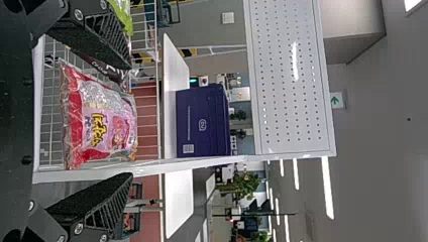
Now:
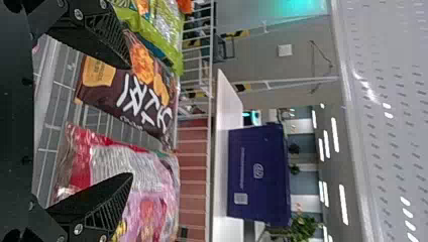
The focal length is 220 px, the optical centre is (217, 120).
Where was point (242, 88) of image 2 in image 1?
[189, 53]
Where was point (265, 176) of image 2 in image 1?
[208, 129]
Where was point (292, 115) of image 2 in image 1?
[239, 83]
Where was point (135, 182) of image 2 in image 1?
[108, 104]
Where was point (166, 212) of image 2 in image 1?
[129, 130]
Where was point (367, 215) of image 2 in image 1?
[257, 124]
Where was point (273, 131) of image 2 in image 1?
[214, 91]
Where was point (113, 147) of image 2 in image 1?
[91, 82]
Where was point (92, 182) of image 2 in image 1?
[82, 100]
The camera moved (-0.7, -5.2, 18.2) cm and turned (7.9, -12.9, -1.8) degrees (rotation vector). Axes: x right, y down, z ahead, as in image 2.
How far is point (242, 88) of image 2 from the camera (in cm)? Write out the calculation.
In image 1: (189, 53)
Lens distortion: small
Without the rotation = (189, 53) rotated by (-7.9, 12.9, 1.8) degrees = (241, 85)
Shift in y = 85 - 88 = -3 px, too small to triangulate
Estimated depth: about 221.7 cm
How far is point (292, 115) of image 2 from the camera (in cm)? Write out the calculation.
In image 1: (239, 83)
Lens distortion: small
Without the rotation = (239, 83) rotated by (-7.9, 12.9, 1.8) degrees = (291, 114)
Shift in x = 291 - 292 = -1 px, too small to triangulate
Estimated depth: about 1065.0 cm
